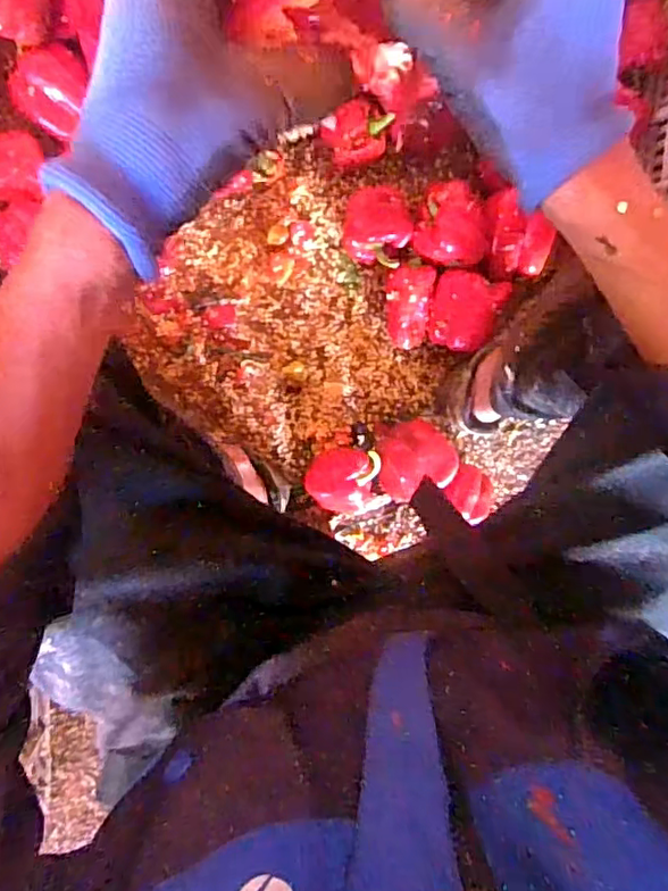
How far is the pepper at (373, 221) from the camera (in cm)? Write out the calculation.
Opposite edges: (387, 185), (387, 266)
Real size ≈ 9.4 cm
Apparent size = 266 - 185 = 81 px
Focal length ≈ 640 px
Distance from the camera = focal length · real size / apparent size = 640 · 9.4 / 81 = 74.3 cm
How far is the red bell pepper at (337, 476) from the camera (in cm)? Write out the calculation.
Opposite edges: (304, 476), (376, 476)
Real size ≈ 8.8 cm
Apparent size = 376 - 304 = 72 px
Distance from the camera = focal length · real size / apparent size = 640 · 8.8 / 72 = 78.2 cm
